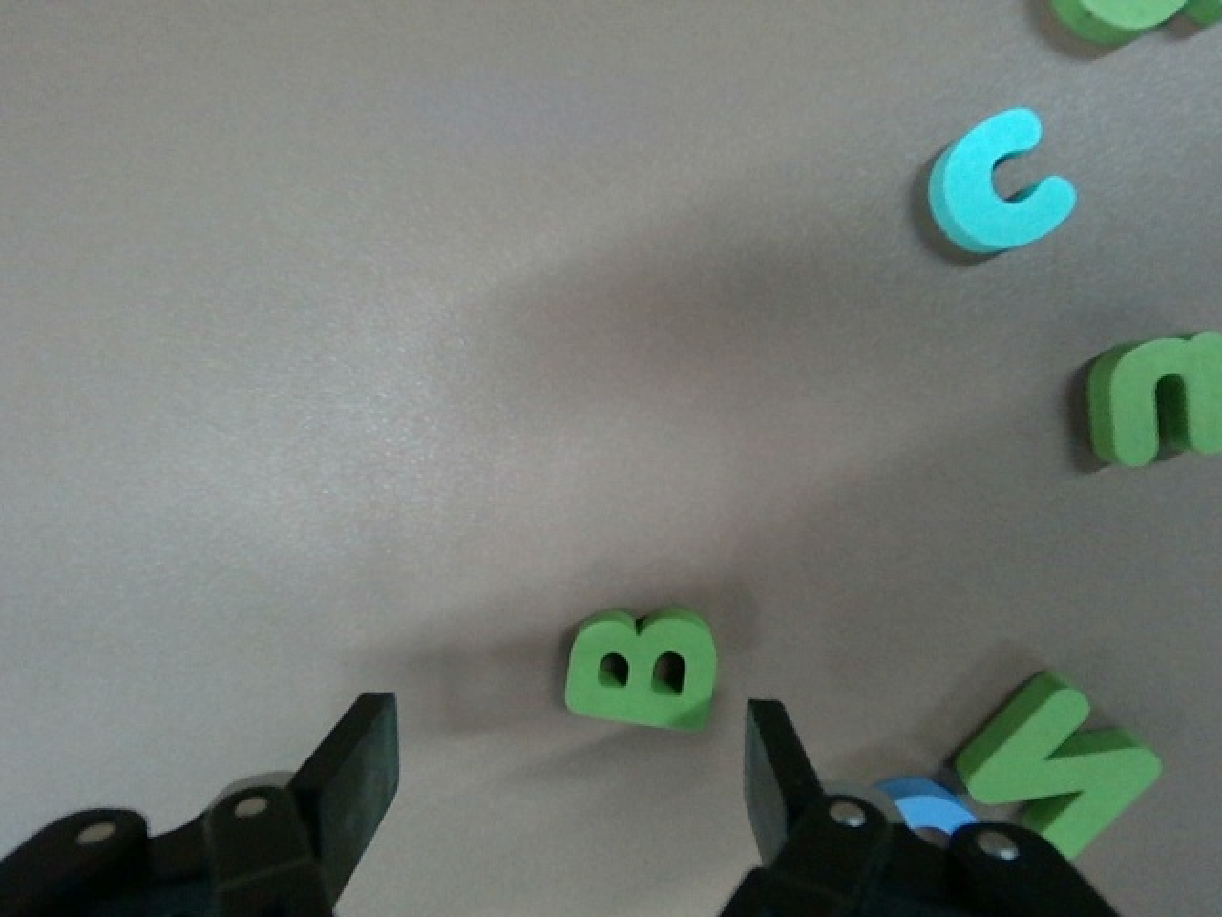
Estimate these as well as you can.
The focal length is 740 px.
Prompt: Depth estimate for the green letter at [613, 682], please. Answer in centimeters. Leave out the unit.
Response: 16.1

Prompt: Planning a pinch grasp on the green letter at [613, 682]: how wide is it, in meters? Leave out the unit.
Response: 0.031

